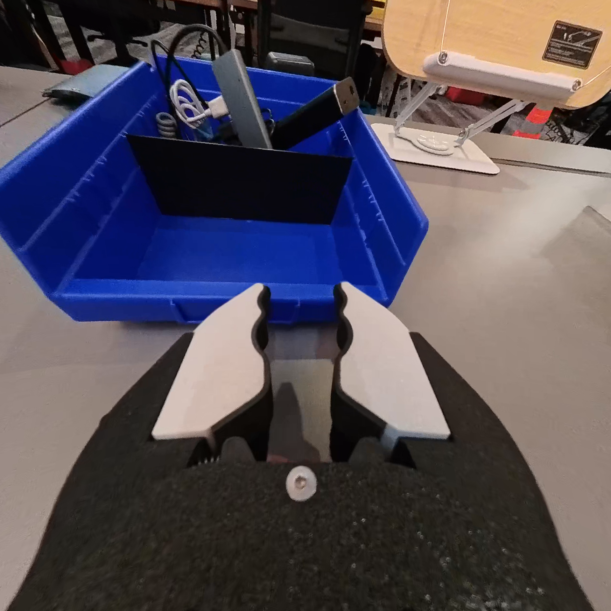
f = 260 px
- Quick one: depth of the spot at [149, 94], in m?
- About 0.253 meters.
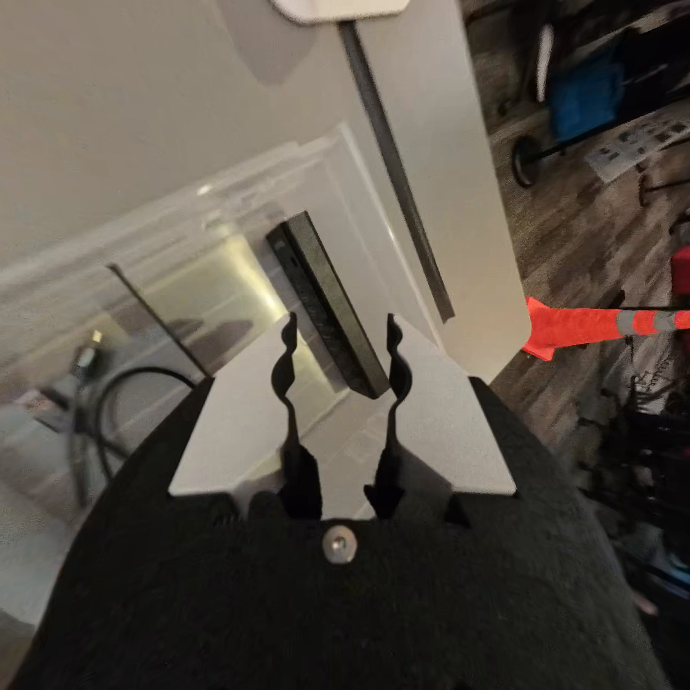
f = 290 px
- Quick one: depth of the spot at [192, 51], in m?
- About 0.207 meters.
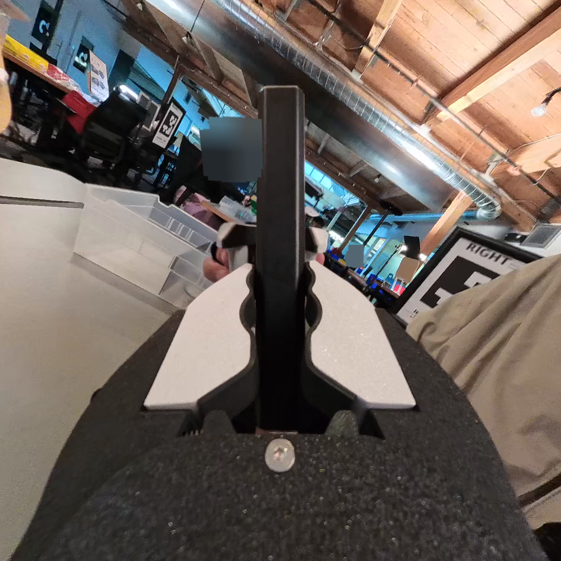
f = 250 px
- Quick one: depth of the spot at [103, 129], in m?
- About 2.374 meters.
